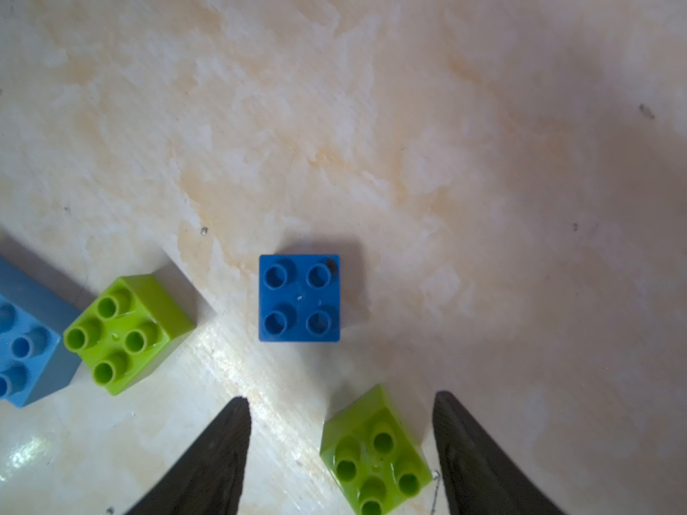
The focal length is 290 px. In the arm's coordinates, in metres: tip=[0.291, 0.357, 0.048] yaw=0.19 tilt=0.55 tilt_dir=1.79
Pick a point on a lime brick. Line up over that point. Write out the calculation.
Lime brick: pixel (375, 449)
Where the gripper would land: (344, 376)
Offset right in the image ~ 0.011 m
Offset up in the image ~ -0.015 m
Image right, in the arm's axes = (cos(yaw), sin(yaw)) = (cos(0.19), sin(0.19)) = (0.982, 0.189)
Image up, in the arm's axes = (-sin(yaw), cos(yaw)) = (-0.189, 0.982)
Move = offset right * image right + offset up * image up = 0.011 * (0.982, 0.189) + (-0.015) * (-0.189, 0.982) = (0.014, -0.013) m
Target = tip + move = (0.291, 0.357) + (0.014, -0.013) = (0.305, 0.344) m
Length of the move = sqrt(0.014**2 + (-0.013)**2) = 0.019 m
Lined up before moving (within 0.02 m)? 0.019 < 0.02, so yes
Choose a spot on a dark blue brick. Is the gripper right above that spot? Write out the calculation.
Dark blue brick: pixel (299, 297)
Where the gripper would land: (344, 376)
Offset right in the image ~ -0.018 m
Offset up in the image ~ 0.034 m
Image right, in the arm's axes = (cos(yaw), sin(yaw)) = (cos(0.19), sin(0.19)) = (0.982, 0.189)
Image up, in the arm's axes = (-sin(yaw), cos(yaw)) = (-0.189, 0.982)
Move = offset right * image right + offset up * image up = -0.018 * (0.982, 0.189) + 0.034 * (-0.189, 0.982) = (-0.024, 0.030) m
Target = tip + move = (0.291, 0.357) + (-0.024, 0.030) = (0.267, 0.387) m
Length of the move = sqrt((-0.024)**2 + 0.030**2) = 0.038 m
Lined up (within 0.02 m)? 0.038 >= 0.02, so no
